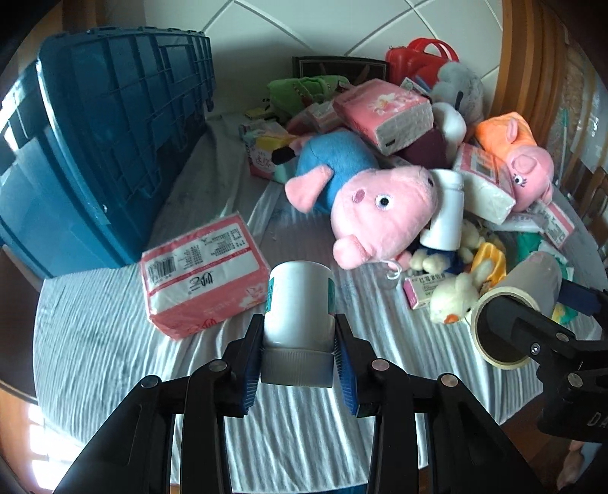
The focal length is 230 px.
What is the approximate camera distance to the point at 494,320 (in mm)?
84

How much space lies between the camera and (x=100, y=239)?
0.214 meters

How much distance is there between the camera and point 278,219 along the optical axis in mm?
304

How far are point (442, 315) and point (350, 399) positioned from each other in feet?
0.494

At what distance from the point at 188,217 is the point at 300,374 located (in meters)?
0.309

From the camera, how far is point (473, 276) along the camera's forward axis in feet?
0.550

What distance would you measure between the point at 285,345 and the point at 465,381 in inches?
7.68

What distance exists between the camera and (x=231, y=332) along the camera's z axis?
8.26 inches

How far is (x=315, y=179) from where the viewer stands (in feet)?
0.781

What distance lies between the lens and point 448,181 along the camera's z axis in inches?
7.13

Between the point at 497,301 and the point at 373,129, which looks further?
the point at 373,129

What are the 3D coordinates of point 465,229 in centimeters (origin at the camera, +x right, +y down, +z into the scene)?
(19.4, -3.6, 22.3)

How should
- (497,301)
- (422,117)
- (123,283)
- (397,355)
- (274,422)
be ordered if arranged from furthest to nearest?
(123,283), (422,117), (397,355), (274,422), (497,301)

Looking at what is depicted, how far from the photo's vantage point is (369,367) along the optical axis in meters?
0.075

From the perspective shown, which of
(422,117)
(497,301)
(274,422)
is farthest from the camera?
(422,117)

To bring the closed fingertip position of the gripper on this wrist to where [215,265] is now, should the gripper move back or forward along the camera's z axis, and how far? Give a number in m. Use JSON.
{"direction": "forward", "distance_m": 0.066}

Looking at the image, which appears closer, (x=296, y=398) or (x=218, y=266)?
(x=296, y=398)

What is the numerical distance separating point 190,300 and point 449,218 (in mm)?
246

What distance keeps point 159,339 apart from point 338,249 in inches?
8.19

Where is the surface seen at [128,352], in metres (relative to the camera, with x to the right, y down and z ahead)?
(-0.190, 0.104, 0.194)

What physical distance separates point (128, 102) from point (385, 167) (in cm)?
31.9

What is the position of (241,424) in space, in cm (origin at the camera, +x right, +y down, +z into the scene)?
(-4.9, 13.8, 15.7)

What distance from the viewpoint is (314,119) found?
345 mm

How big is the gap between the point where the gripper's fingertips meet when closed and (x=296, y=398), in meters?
0.091

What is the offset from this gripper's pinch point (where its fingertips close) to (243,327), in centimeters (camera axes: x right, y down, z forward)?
(-5.4, 3.1, 8.4)

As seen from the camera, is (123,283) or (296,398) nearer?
(296,398)

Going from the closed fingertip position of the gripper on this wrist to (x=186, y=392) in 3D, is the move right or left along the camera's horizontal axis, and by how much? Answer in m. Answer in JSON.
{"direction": "left", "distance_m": 0.040}
